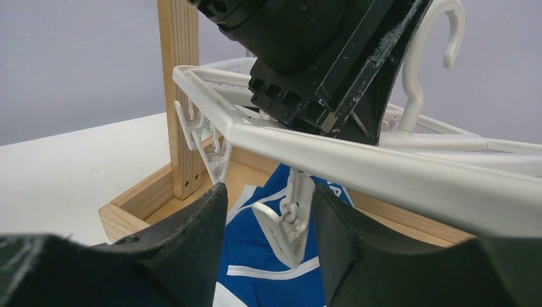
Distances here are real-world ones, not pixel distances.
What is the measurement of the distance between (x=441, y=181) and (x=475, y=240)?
60mm

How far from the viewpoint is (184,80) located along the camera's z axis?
20.3 cm

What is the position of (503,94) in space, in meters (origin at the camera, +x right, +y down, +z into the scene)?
(0.331, -0.081, 0.383)

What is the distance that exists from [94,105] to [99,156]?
193mm

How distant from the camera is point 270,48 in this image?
0.427ft

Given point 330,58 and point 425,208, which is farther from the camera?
point 330,58

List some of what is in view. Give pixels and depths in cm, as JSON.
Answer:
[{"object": "underwear", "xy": [255, 256], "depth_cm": 25.7}]

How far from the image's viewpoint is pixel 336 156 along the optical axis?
0.11 m

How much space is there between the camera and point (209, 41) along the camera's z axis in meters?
0.69

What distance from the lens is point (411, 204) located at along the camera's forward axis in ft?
0.30

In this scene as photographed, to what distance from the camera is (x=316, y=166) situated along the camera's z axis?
11.8 cm

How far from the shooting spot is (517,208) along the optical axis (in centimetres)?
7.5

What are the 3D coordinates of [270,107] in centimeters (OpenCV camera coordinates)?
(0.0, -2.5, 15.5)

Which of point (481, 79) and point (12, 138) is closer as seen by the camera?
point (481, 79)

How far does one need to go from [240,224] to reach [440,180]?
0.22 meters

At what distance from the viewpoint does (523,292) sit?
3.0cm

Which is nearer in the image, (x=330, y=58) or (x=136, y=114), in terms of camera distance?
(x=330, y=58)

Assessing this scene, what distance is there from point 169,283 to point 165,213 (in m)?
0.34
